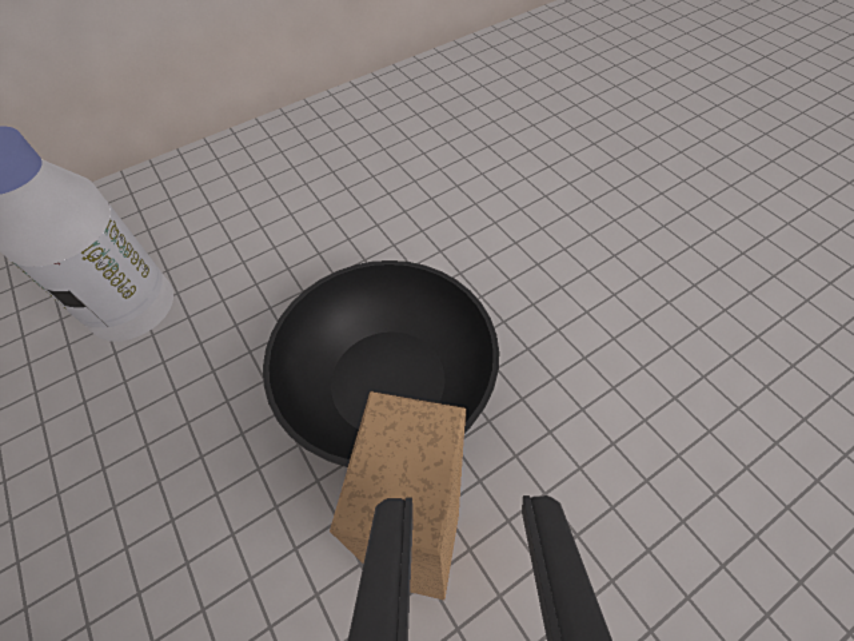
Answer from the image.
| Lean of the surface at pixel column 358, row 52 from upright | 0 deg |
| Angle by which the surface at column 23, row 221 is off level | 61 deg |
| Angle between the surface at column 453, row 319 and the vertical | 38 deg |
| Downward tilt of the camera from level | 57 deg |
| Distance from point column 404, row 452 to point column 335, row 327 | 7 inches |
